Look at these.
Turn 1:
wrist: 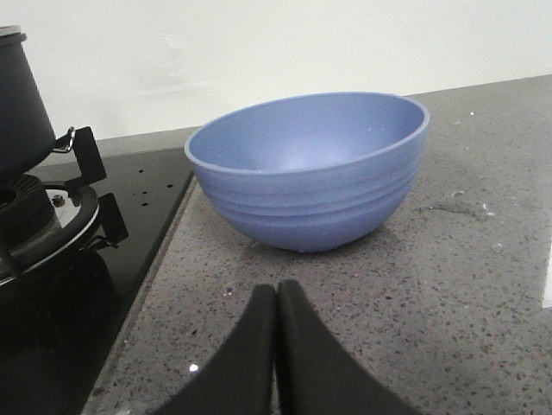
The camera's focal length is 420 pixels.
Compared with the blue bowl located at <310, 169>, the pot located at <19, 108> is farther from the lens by 8 centimeters.
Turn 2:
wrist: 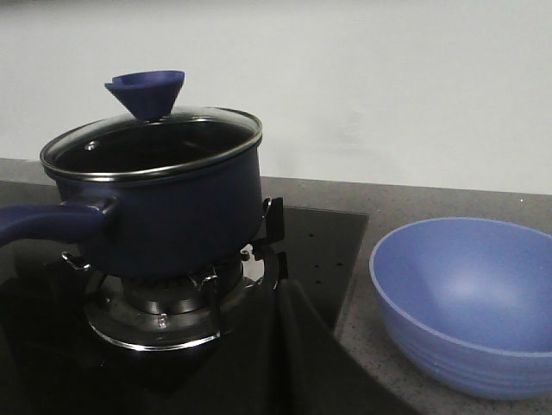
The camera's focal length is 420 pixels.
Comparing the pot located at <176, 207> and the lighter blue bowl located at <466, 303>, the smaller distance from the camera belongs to the pot.
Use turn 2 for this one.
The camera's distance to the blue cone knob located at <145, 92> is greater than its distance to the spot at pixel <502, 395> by 7 centimeters.
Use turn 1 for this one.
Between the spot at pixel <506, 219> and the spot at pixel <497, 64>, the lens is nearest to the spot at pixel <506, 219>.
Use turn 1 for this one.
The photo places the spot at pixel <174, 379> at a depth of 19 centimeters.
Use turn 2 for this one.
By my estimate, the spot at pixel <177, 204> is 29 centimeters from the camera.
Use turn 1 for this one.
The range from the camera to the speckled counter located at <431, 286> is 23 centimeters.
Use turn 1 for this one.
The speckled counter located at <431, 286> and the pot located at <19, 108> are 28 centimeters apart.
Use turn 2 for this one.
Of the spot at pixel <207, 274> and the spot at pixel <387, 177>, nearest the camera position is the spot at pixel <207, 274>.
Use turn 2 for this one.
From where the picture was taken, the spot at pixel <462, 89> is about 52 centimeters away.
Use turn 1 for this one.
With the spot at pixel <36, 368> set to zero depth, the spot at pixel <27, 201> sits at 11 centimeters.
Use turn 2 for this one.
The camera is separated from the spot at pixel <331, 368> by 7 centimeters.
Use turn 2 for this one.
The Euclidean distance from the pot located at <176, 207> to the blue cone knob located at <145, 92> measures 9 centimeters.
